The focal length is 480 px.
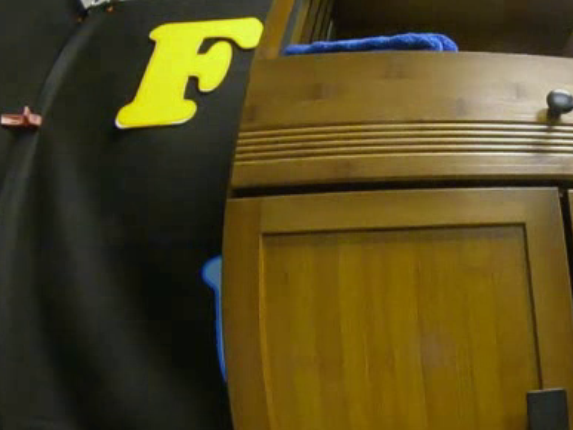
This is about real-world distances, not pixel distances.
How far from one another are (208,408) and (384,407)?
0.56m

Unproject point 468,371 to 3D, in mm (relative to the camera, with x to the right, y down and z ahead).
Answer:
(133, 137, 325)

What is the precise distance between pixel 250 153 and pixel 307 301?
0.513ft

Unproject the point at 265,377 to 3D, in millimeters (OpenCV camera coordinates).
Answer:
(-24, 138, 356)

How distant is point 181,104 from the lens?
102.2cm

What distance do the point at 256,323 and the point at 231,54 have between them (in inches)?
34.50

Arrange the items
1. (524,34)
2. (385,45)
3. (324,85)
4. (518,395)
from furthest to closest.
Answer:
(524,34)
(385,45)
(324,85)
(518,395)

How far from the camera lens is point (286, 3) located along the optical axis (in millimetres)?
549

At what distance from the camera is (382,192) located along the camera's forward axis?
38.5 cm

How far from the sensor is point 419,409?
1.068 ft

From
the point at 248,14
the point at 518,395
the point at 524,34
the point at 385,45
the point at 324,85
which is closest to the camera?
the point at 518,395

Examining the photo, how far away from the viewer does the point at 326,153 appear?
0.41 meters

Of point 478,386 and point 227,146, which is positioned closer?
point 478,386

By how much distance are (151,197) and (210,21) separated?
0.55m

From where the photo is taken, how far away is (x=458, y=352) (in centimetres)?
33.1

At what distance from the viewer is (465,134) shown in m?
0.39

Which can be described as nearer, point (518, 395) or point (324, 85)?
point (518, 395)

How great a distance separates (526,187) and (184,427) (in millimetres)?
749

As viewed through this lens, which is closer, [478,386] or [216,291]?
[478,386]

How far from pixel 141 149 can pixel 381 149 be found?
719mm

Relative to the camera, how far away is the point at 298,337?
0.36 meters

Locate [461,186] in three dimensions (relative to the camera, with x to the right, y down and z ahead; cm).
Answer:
(14.6, -2.9, 38.0)

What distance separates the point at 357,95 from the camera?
43.0 cm
